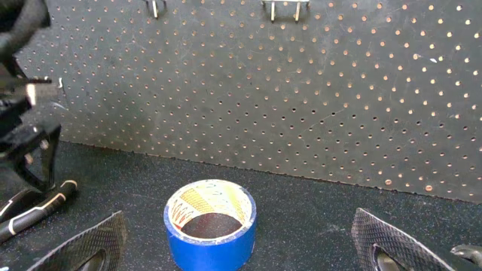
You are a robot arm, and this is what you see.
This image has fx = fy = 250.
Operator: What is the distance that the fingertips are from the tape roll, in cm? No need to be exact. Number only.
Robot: 21
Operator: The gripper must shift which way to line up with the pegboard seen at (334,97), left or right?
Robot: right
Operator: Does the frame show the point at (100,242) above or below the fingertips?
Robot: below
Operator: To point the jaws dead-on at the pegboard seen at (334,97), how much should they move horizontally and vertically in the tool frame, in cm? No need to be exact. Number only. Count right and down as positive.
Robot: (12, 3)
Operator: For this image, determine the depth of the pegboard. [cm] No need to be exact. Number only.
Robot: 31
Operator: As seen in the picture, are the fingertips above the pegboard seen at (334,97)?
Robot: no
